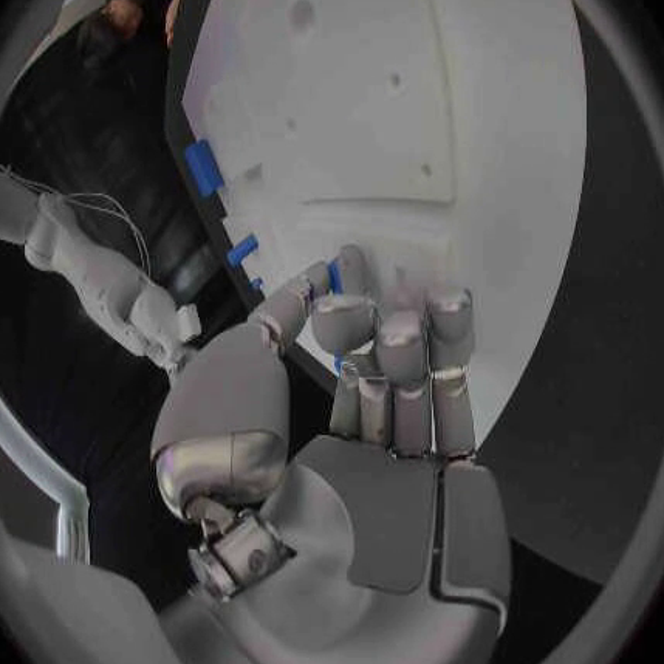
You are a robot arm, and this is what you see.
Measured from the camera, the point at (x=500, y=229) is 7 cm away.
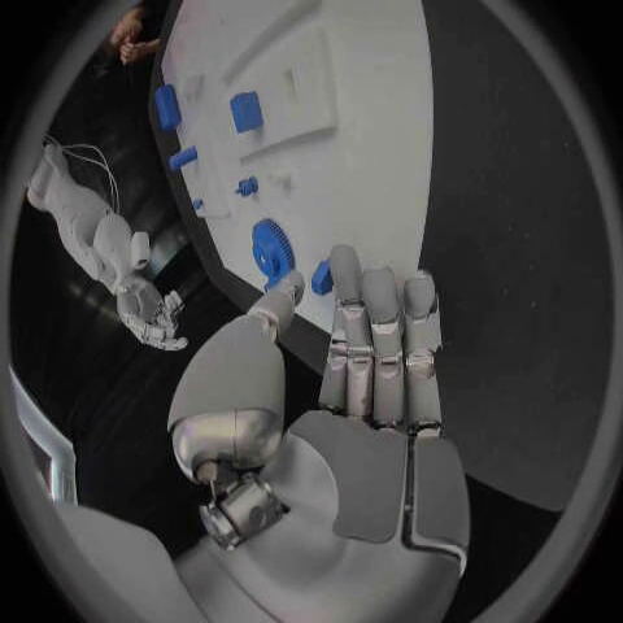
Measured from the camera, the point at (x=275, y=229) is 16 cm away.
